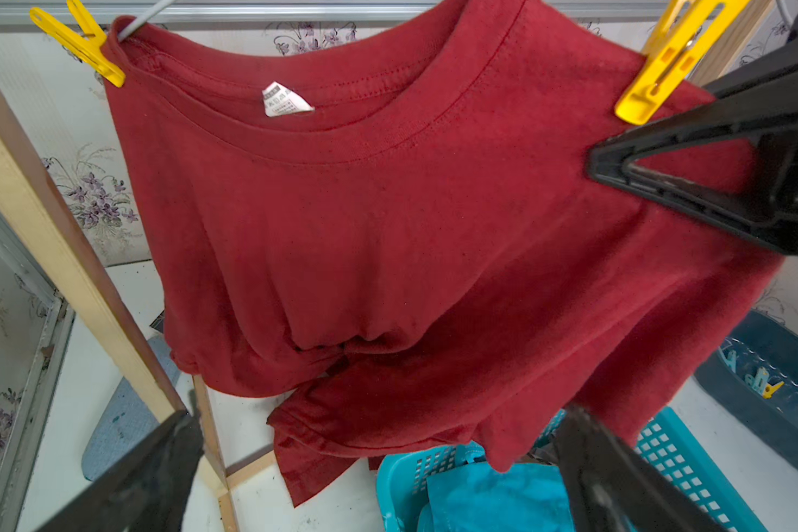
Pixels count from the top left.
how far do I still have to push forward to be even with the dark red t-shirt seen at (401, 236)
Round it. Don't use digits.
fourteen centimetres

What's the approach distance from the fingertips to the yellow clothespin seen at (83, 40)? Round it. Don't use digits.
twelve centimetres

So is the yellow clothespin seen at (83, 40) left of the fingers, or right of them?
left

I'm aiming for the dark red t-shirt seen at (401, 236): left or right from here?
right

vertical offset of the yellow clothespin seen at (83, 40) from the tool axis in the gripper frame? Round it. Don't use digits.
up eight centimetres

